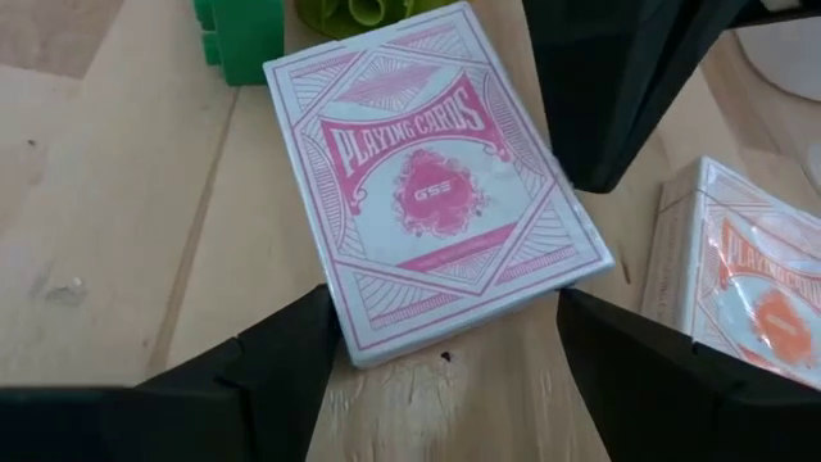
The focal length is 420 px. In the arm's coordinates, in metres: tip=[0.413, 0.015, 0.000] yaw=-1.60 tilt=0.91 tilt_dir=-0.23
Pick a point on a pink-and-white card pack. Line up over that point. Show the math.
Pink-and-white card pack: pixel (436, 193)
Where the gripper would land: (451, 303)
Error right in the picture ≈ -0.008 m
Error up in the picture ≈ 0.025 m
Picture right, in the arm's axes = (cos(yaw), sin(yaw)) = (cos(-1.60), sin(-1.60)) = (-0.029, -1.000)
Picture up, in the arm's axes = (-sin(yaw), cos(yaw)) = (1.000, -0.029)
Move = error right * picture right + error up * picture up = -0.008 * (-0.029, -1.000) + 0.025 * (1.000, -0.029) = (0.025, 0.007) m
New position = tip + move = (0.413, 0.015) + (0.025, 0.007) = (0.438, 0.022) m
Length of the move = sqrt(0.025^2 + 0.007^2) = 0.026 m
Already lined up (within 0.02 m)? 0.026 >= 0.02, so no
